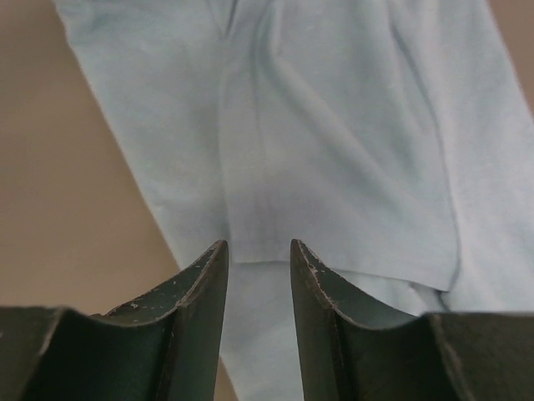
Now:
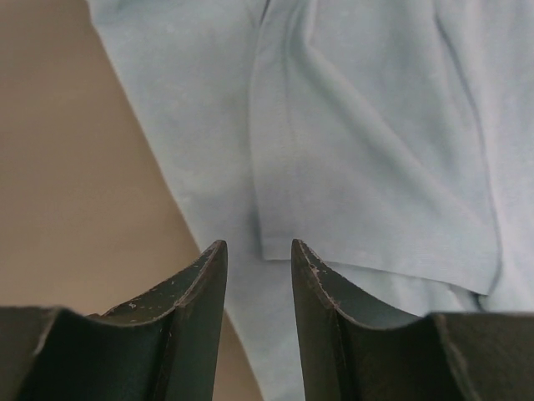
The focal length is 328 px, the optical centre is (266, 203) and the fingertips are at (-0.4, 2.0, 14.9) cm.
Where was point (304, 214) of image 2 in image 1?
[273, 219]
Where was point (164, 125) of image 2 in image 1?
[138, 137]
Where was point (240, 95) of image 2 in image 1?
[210, 109]
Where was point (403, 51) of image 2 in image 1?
[364, 62]
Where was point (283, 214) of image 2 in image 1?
[253, 220]
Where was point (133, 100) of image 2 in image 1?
[108, 115]
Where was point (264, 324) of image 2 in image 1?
[236, 326]
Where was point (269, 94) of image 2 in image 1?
[238, 104]
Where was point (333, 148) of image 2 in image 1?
[300, 155]
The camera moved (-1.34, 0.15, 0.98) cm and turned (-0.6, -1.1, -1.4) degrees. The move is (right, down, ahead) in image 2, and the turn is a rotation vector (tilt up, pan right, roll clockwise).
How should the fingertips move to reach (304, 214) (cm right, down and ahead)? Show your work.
Same point in image 1: (273, 219)
Lens distortion: small
Without the rotation = (273, 219) rotated by (0.6, 1.1, 1.4) degrees = (279, 216)
Parallax in x = 279 − 304 = -25 px
Pixels from centre = 279 − 266 = 13 px
Depth = (focal length × move right − pixels from centre × move ahead) ÷ parallax = (328 × (-1.34) − 13 × 0.98) ÷ (-25) = (-439.52 − 12.74) ÷ (-25) = -452.26 ÷ (-25) = 18.1 cm
Right of the camera = (x − centre x) × depth ÷ focal length = (304 − 266) × 18.1 ÷ 328 = 2.1 cm
Down from the camera = (y − centre y) × depth ÷ focal length = (214 − 203) × 18.1 ÷ 328 = 0.6 cm
From the fingertips = (right, down, depth) − fingertips = (2.1, 0.6, 18.1) − (-0.4, 2.0, 14.9) = (2.5, -1.4, 3.2) cm
Is that point where the fingertips would close? no
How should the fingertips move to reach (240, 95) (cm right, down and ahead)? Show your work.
Same point in image 1: (210, 109)
Lens distortion: small
Without the rotation = (210, 109) rotated by (0.6, 1.1, 1.4) degrees = (219, 104)
Parallax in x = 219 − 240 = -21 px
Pixels from centre = 219 − 266 = -47 px
Depth = (focal length × move right − pixels from centre × move ahead) ÷ parallax = (328 × (-1.34) − (-47) × 0.98) ÷ (-21) = (-439.52 − (-46.06)) ÷ (-21) = -393.46 ÷ (-21) = 18.7 cm
Right of the camera = (x − centre x) × depth ÷ focal length = (240 − 266) × 18.7 ÷ 328 = -1.5 cm
Down from the camera = (y − centre y) × depth ÷ focal length = (95 − 203) × 18.7 ÷ 328 = -6.2 cm
From the fingertips = (right, down, depth) − fingertips = (-1.5, -6.2, 18.7) − (-0.4, 2.0, 14.9) = (-1.1, -8.2, 3.8) cm
Is that point where the fingertips would close? no
